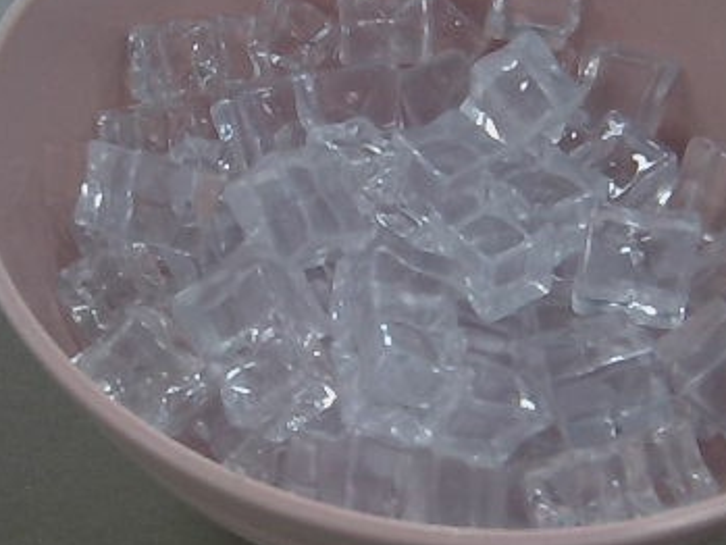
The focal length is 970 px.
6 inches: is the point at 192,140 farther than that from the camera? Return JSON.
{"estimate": true}
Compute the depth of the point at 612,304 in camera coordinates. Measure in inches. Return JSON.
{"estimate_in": 8.9}
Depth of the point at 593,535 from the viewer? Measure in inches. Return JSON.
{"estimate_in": 5.8}
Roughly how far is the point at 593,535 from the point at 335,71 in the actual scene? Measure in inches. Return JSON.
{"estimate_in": 6.2}
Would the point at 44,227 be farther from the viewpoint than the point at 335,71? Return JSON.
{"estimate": false}
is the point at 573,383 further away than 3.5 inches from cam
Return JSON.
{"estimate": true}
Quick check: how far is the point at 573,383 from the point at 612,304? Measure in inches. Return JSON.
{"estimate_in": 1.0}
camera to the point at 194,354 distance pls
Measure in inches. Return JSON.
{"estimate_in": 7.7}
